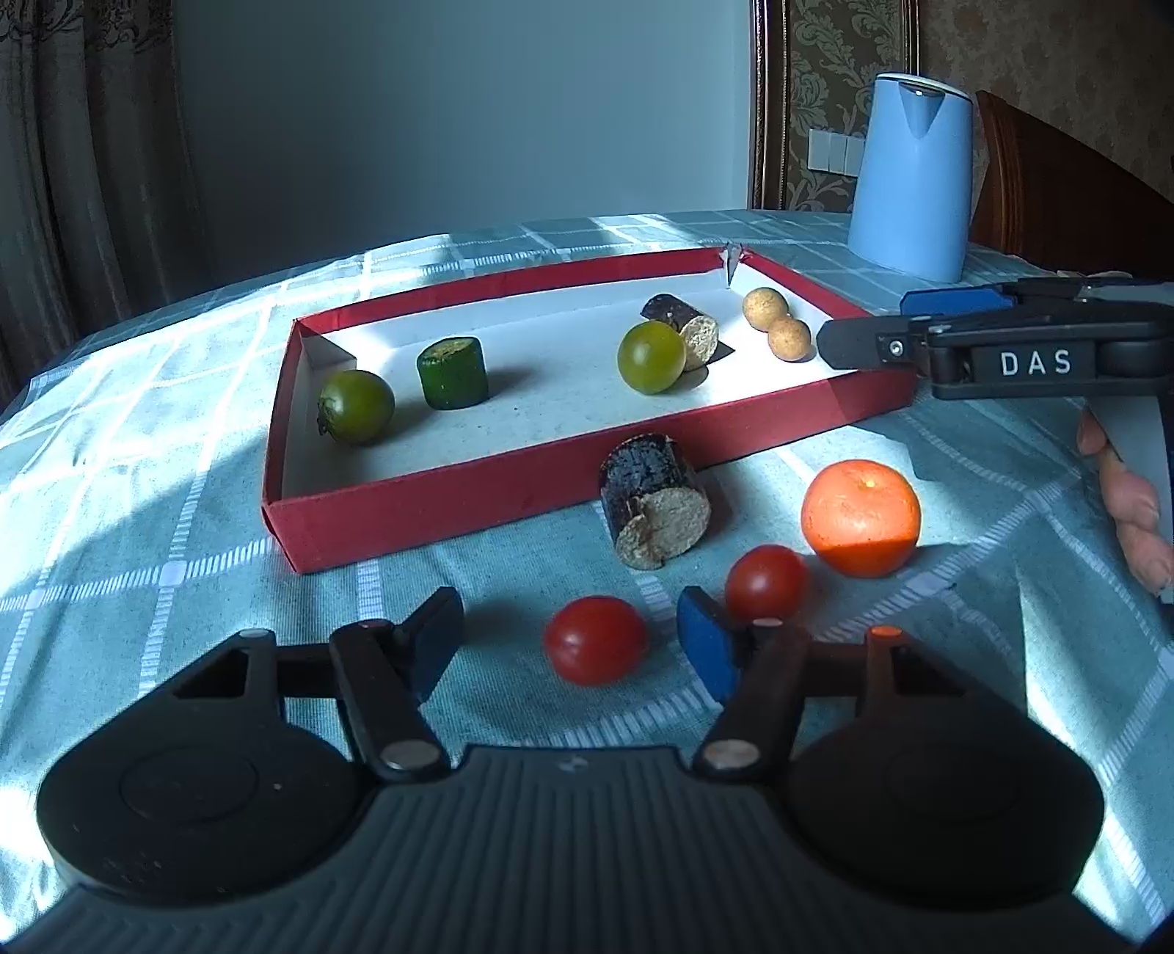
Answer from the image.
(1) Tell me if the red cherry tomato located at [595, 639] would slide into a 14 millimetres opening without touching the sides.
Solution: No.
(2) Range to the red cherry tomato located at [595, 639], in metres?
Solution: Roughly 0.141 metres.
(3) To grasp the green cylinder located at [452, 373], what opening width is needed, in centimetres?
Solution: Roughly 3.2 centimetres.
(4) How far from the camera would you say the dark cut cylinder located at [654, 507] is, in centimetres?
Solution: Roughly 17.0 centimetres.
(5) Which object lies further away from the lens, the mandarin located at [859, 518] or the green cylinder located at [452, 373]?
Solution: The green cylinder.
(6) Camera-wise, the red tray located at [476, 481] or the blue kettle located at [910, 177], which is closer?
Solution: The red tray.
